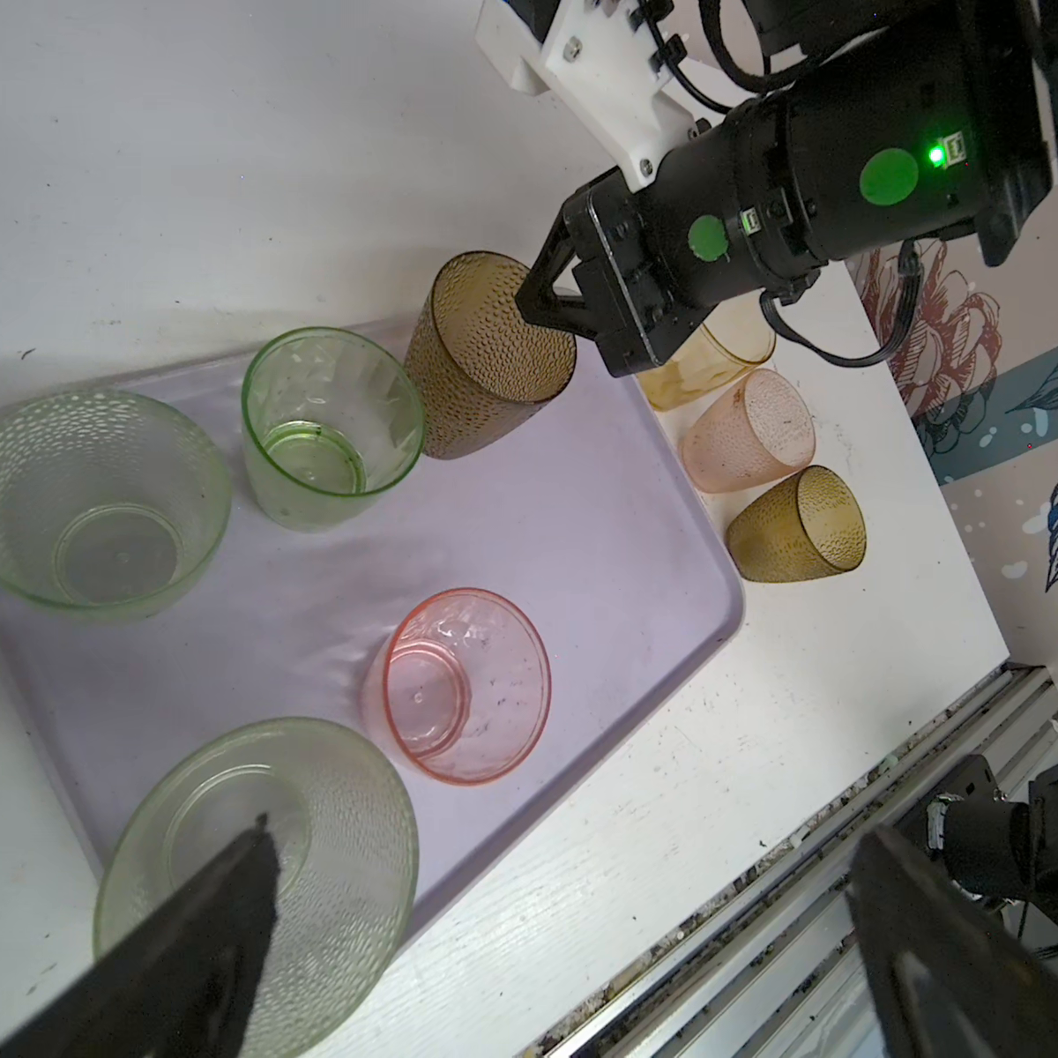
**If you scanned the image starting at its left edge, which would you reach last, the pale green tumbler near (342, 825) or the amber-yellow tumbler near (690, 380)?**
the amber-yellow tumbler

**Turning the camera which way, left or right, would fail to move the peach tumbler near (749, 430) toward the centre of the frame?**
left

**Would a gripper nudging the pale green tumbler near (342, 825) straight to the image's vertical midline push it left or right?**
right

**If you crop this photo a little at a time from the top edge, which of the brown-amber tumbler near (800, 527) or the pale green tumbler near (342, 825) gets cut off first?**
the brown-amber tumbler

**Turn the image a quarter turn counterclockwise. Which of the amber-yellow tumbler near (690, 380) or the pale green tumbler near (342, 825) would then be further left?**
the amber-yellow tumbler

